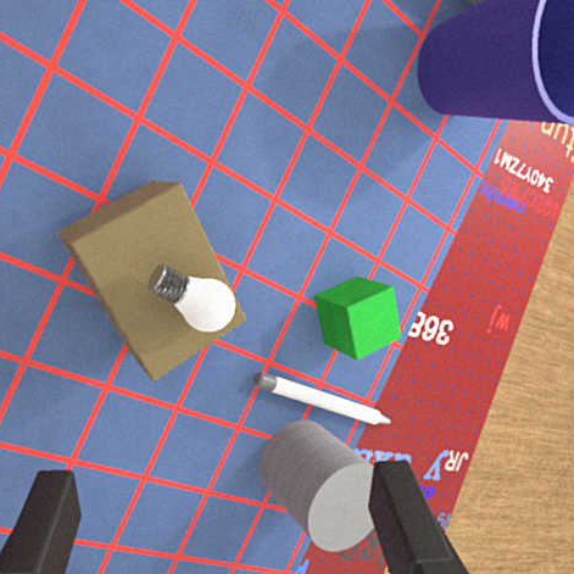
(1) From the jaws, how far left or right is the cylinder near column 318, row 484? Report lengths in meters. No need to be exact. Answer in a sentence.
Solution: The sideways correction needed to align the end effector with the cylinder near column 318, row 484 is 0.05 m right.
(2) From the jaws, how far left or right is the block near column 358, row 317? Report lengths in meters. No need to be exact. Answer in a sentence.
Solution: The sideways correction needed to align the end effector with the block near column 358, row 317 is 0.07 m right.
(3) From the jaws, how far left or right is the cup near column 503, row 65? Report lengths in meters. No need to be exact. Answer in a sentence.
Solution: The sideways correction needed to align the end effector with the cup near column 503, row 65 is 0.13 m right.
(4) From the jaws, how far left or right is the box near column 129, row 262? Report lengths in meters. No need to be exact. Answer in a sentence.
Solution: The sideways correction needed to align the end effector with the box near column 129, row 262 is 0.04 m left.
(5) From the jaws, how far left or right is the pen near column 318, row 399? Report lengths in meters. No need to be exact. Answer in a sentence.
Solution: The sideways correction needed to align the end effector with the pen near column 318, row 399 is 0.05 m right.
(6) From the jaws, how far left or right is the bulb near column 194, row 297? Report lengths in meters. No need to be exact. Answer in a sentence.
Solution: The sideways correction needed to align the end effector with the bulb near column 194, row 297 is 0.01 m left.
